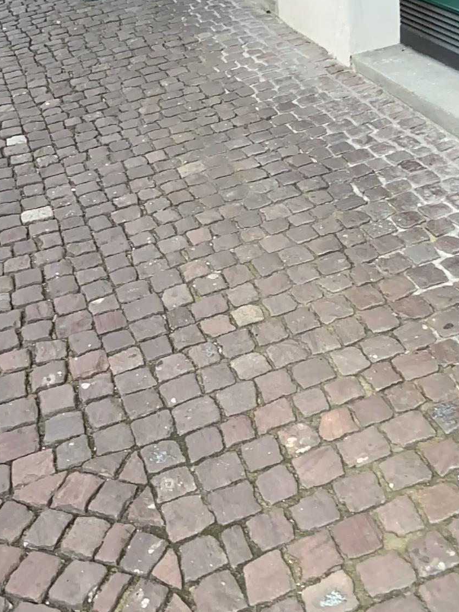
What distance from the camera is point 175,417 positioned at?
2.28 meters

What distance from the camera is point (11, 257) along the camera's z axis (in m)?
3.08

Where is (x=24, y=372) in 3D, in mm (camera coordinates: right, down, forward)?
(-578, 185, 2528)

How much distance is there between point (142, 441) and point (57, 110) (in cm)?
242

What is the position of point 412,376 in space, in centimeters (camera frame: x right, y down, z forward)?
(47, 18, 223)

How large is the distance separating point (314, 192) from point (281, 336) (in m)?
0.84

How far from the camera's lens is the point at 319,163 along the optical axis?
331 cm

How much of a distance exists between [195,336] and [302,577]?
0.90 metres

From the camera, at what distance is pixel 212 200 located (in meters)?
3.19

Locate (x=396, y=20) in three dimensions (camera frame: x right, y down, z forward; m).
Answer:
(0.80, -1.36, 4.03)

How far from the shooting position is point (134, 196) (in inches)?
131

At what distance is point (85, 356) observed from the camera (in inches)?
100

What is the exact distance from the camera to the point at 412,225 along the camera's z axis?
2829mm

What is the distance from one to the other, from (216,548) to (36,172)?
219 centimetres

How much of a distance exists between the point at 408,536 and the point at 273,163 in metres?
1.85

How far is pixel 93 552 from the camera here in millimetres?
1953

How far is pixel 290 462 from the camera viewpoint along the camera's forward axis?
6.81ft
